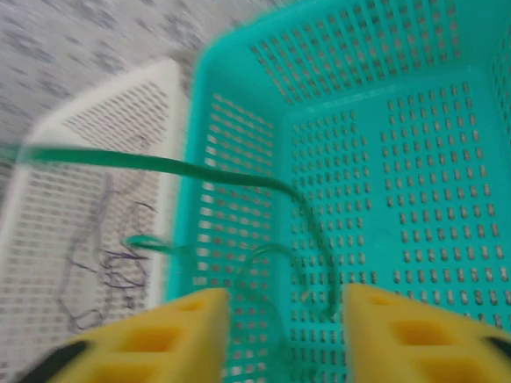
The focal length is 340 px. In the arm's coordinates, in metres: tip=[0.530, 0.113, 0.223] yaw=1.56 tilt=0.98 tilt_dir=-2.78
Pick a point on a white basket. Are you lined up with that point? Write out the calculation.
White basket: pixel (79, 127)
Spot straight below the gripper: (414, 319)
Error right in the picture ≈ -0.355 m
Error up in the picture ≈ 0.235 m
Picture right, in the arm's axes = (cos(yaw), sin(yaw)) = (cos(1.56), sin(1.56)) = (0.011, 1.000)
Picture up, in the arm's axes = (-sin(yaw), cos(yaw)) = (-1.000, 0.011)
Move = error right * picture right + error up * picture up = -0.355 * (0.011, 1.000) + 0.235 * (-1.000, 0.011) = (-0.239, -0.352) m
Target = tip + move = (0.530, 0.113) + (-0.239, -0.352) = (0.291, -0.239) m
Distance to move = sqrt((-0.239)^2 + (-0.352)^2) = 0.425 m
Lined up (within 0.02 m)? 0.425 >= 0.02, so no
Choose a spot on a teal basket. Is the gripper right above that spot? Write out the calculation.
Teal basket: pixel (290, 27)
Spot straight below the gripper: (414, 319)
Error right in the picture ≈ -0.043 m
Error up in the picture ≈ 0.223 m
Picture right, in the arm's axes = (cos(yaw), sin(yaw)) = (cos(1.56), sin(1.56)) = (0.011, 1.000)
Picture up, in the arm's axes = (-sin(yaw), cos(yaw)) = (-1.000, 0.011)
Move = error right * picture right + error up * picture up = -0.043 * (0.011, 1.000) + 0.223 * (-1.000, 0.011) = (-0.223, -0.041) m
Target = tip + move = (0.530, 0.113) + (-0.223, -0.041) = (0.307, 0.072) m
Distance to move = sqrt((-0.223)^2 + (-0.041)^2) = 0.227 m
Lined up (within 0.02 m)? 0.227 >= 0.02, so no
